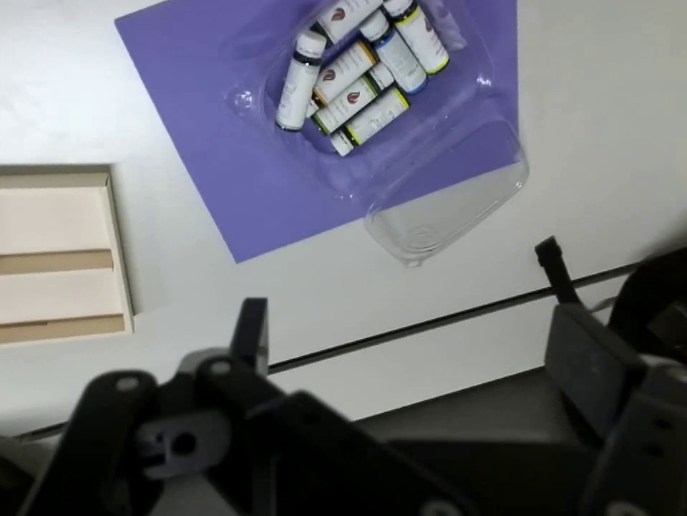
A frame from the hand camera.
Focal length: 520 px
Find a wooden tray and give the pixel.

column 53, row 223

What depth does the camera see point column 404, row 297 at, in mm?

667 millimeters

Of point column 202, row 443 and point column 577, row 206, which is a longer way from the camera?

Point column 577, row 206

